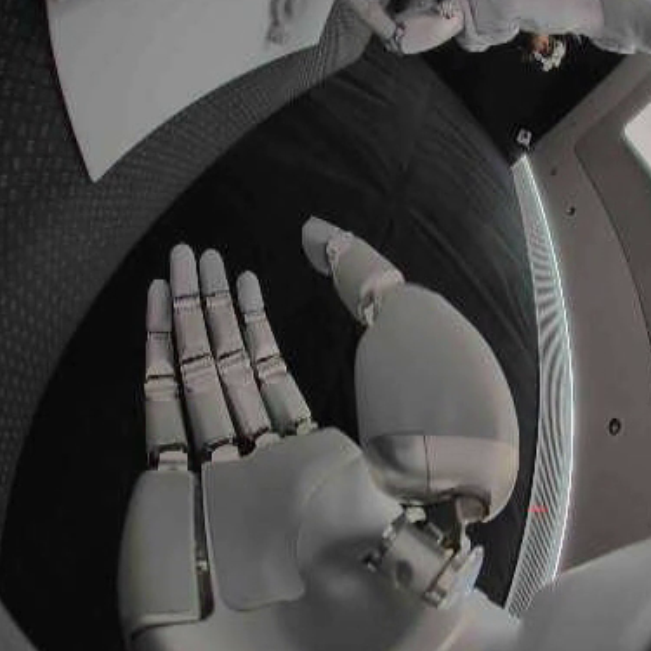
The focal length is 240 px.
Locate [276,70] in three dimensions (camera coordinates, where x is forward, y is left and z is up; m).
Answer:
(0.260, 0.072, 0.304)

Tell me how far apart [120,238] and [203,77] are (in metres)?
0.161

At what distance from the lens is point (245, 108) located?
0.264 m

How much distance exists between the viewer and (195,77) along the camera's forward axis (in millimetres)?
146

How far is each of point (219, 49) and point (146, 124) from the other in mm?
92

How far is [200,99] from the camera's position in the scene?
0.174 meters

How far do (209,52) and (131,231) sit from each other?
0.563 feet

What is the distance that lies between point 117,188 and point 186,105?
3.68 inches

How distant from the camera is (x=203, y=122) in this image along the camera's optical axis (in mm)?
206

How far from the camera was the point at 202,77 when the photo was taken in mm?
153

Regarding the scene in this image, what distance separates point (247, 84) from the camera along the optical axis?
0.226 meters

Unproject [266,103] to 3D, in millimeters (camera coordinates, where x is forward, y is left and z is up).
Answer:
(307, 97, 292)

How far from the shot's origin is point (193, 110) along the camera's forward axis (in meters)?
0.176

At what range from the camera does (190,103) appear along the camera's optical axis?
16.4 centimetres

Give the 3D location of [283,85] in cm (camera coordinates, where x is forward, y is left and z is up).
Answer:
(31.5, 7.1, 33.0)

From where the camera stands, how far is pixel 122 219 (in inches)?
6.78
